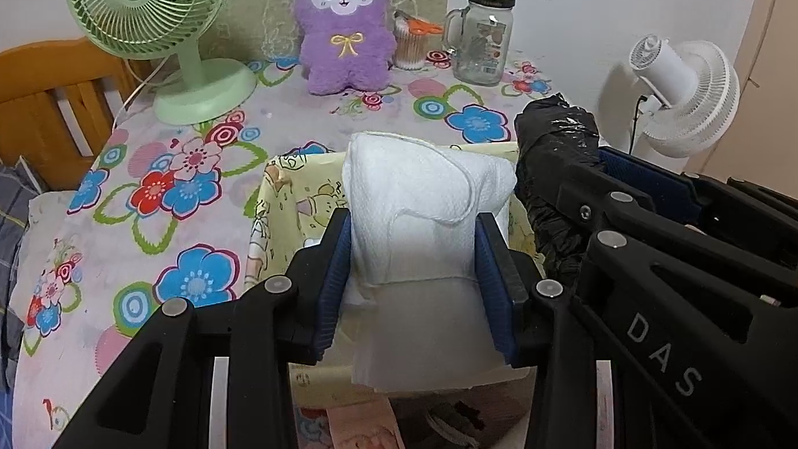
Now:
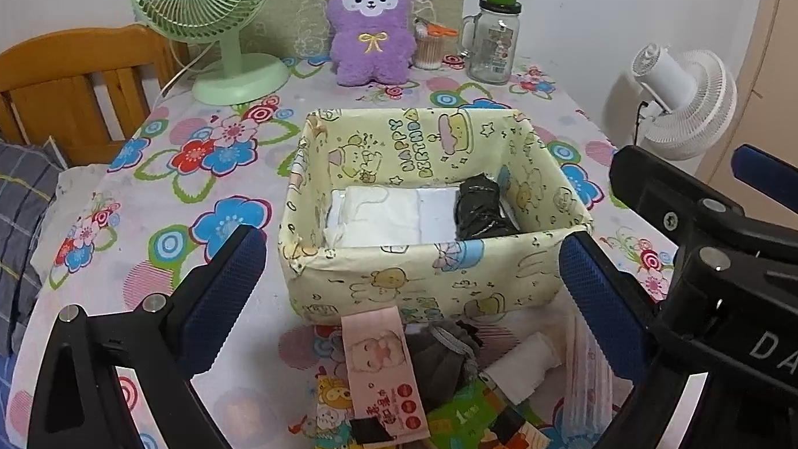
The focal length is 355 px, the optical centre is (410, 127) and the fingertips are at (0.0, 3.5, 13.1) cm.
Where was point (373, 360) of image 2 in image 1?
out of view
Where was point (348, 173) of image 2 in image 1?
[322, 223]
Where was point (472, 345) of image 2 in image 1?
[474, 434]
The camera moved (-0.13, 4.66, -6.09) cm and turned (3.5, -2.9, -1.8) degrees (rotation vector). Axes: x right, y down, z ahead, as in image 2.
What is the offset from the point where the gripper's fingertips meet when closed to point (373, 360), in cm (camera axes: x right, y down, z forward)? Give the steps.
Same point in image 1: out of view, so can't triangulate
Depth by eye: about 18.0 cm
Right of the camera: about -2.3 cm
Down from the camera: about 14.0 cm
Offset = (right, down, depth) - fingertips = (-2.3, 14.0, 18.0) - (0.0, 3.5, 13.1) = (-2.3, 10.5, 4.9) cm
If I closed now, would that point be between the fingertips? no
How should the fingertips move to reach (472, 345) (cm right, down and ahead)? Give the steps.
Same point in image 1: (474, 434)
Lens distortion: too large to triangulate
Depth by eye: about 19.2 cm
Right of the camera: about 3.9 cm
Down from the camera: about 13.8 cm
Offset = (right, down, depth) - fingertips = (3.9, 13.8, 19.2) - (0.0, 3.5, 13.1) = (3.9, 10.3, 6.1) cm
If I closed now, would that point be between the fingertips? no
